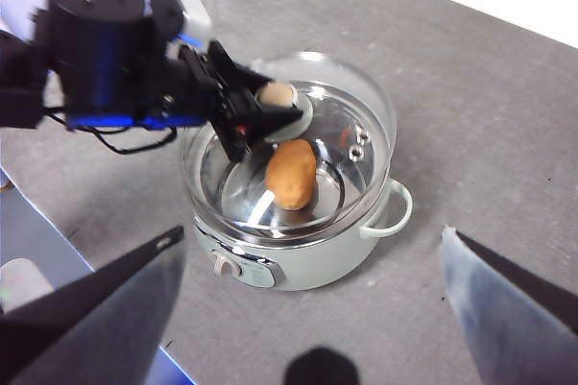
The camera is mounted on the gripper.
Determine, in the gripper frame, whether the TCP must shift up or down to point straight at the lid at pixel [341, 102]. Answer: To aim directly at the lid at pixel [341, 102], the end effector must shift, in its own frame, down.
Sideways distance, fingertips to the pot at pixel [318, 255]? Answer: Looks like 0.4 cm to the right.
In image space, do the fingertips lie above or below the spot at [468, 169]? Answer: In the photo, the fingertips are below the spot at [468, 169].
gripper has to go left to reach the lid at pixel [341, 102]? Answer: Nope
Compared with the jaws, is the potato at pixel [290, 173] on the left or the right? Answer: Left, no doubt.
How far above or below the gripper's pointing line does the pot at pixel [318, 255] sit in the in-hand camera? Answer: 19.0 cm down relative to the gripper axis.
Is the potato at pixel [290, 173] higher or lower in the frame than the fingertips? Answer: In the frame, the potato at pixel [290, 173] appears higher than the fingertips.
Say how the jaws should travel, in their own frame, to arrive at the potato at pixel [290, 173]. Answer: Shift 2.8 cm to the left, 13.7 cm down and 35.8 cm forward.
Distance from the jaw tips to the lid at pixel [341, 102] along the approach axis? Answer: About 39.9 cm, forward only.
